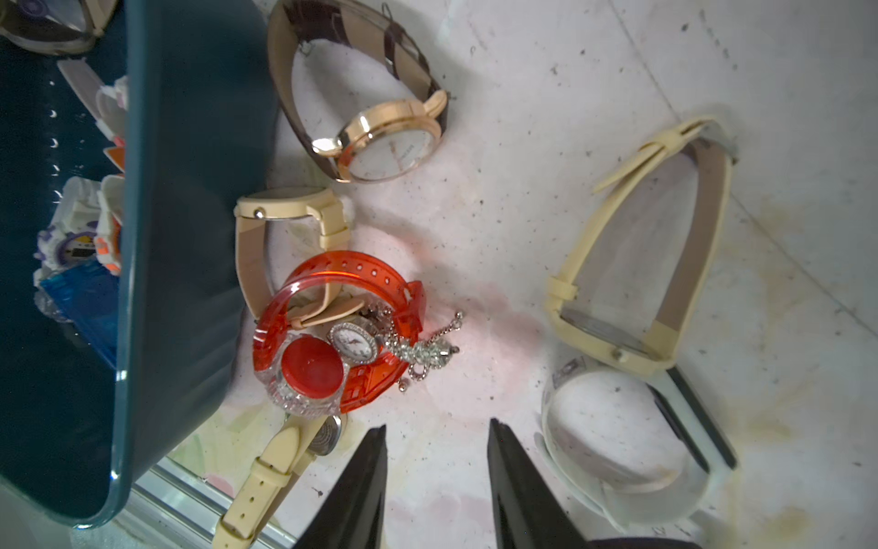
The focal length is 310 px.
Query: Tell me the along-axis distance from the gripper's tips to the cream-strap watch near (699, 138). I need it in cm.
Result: 4.2 cm
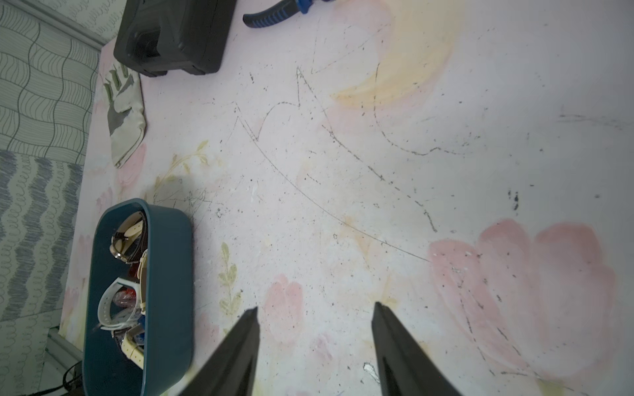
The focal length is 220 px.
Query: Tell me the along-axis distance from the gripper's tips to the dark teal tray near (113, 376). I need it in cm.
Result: 10.8 cm
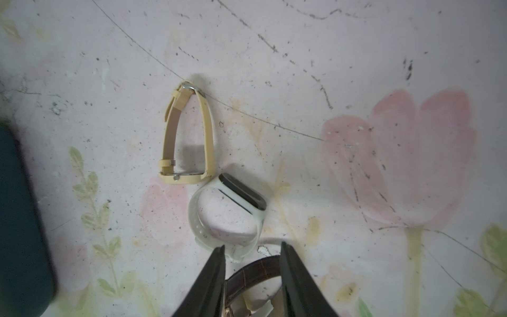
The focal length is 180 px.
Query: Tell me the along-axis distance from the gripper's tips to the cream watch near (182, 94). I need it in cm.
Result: 8.8 cm
